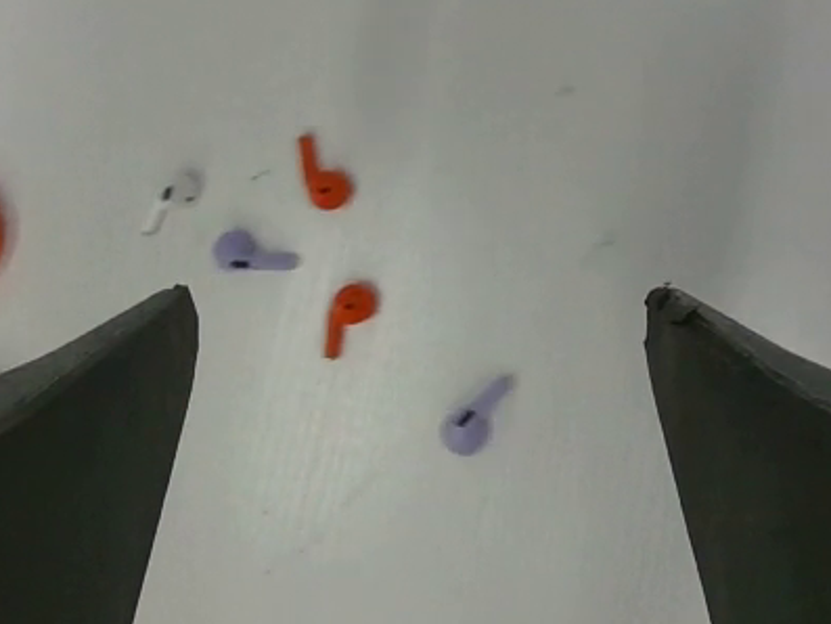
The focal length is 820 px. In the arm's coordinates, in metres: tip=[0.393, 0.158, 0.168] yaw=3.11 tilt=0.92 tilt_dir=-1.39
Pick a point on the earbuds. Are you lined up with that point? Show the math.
Earbuds: pixel (321, 176)
Going straight down, the gripper lands at: (533, 261)
Offset right in the image ≈ -0.081 m
Offset up in the image ≈ 0.031 m
Image right, in the arm's axes = (cos(yaw), sin(yaw)) = (cos(3.11), sin(3.11)) = (-1.000, 0.032)
Image up, in the arm's axes = (-sin(yaw), cos(yaw)) = (-0.032, -1.000)
Move = offset right * image right + offset up * image up = -0.081 * (-1.000, 0.032) + 0.031 * (-0.032, -1.000) = (0.080, -0.034) m
Target = tip + move = (0.393, 0.158) + (0.080, -0.034) = (0.473, 0.124) m
Distance to move = sqrt(0.080^2 + (-0.034)^2) = 0.087 m
Lined up (within 0.02 m)? 0.087 >= 0.02, so no
